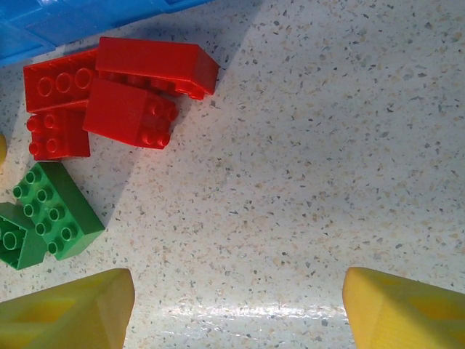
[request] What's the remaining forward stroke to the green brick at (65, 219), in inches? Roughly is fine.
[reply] 3 inches.
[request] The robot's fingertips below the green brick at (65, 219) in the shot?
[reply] Yes.
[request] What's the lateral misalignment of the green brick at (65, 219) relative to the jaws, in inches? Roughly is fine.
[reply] 4 inches to the left.
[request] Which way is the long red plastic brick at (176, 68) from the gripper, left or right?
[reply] Left.
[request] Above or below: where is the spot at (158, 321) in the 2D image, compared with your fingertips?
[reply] The spot at (158, 321) appears below the fingertips in the 2D image.
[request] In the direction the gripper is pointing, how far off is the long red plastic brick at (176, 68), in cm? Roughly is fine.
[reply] 9 centimeters.
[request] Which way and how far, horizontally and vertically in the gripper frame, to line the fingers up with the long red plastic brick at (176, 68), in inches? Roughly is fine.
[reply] 1 inch to the left, then 2 inches up.
